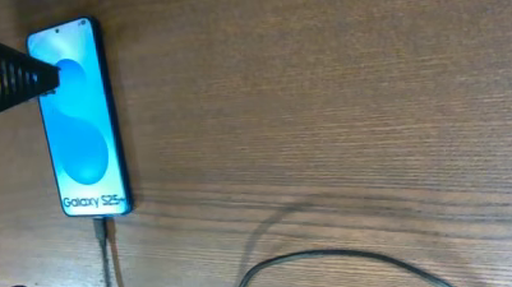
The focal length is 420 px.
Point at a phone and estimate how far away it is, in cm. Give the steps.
Position in the image: (78, 109)
Edge pixels: (61, 24), (97, 214)
Size in pixels = sqrt((97 - 61)^2 + (214 - 24)^2) = 193 px
Physical size ≈ 15.7 cm
Depth = focal length * physical size / size in pixels = 420 * 15.7 / 193 = 34.2 cm
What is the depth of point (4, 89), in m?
0.27
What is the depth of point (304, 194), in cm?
28.2
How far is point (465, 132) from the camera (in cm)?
23.8
